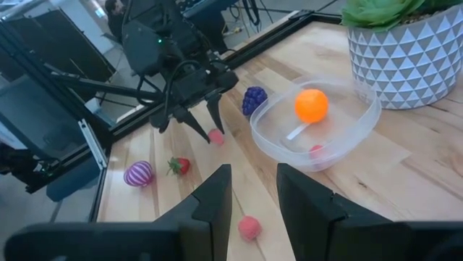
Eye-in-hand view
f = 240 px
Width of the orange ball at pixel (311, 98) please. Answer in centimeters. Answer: It measures about 5.0 centimeters.
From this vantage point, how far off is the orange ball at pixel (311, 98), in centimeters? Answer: About 36.7 centimeters.
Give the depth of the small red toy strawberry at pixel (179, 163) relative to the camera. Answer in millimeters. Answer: Maybe 442 millimeters.
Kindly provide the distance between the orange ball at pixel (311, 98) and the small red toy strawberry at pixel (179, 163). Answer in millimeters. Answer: Somewhere around 261 millimeters.
